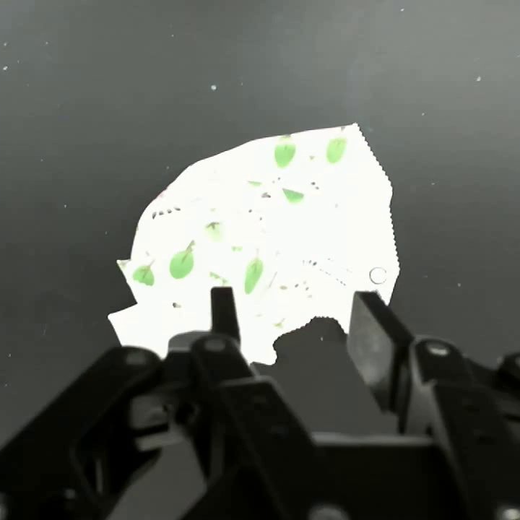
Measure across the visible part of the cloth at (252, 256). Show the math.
Actual size ~ 16.0 cm
Edges: (136, 301), (390, 203)
Size in the image = sqrt((390 - 136)**2 + (301 - 203)**2) = 272 px
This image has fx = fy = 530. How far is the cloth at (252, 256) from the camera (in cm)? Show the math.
Depth = focal length * actual size / size in the image = 530 * 16.0 / 272 = 31.2 cm
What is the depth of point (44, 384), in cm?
34.3
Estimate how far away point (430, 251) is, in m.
0.310
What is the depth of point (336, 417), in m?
0.334
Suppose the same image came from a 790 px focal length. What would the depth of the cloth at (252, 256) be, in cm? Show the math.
Depth = focal length * actual size / size in the image = 790 * 16.0 / 272 = 46.5 cm
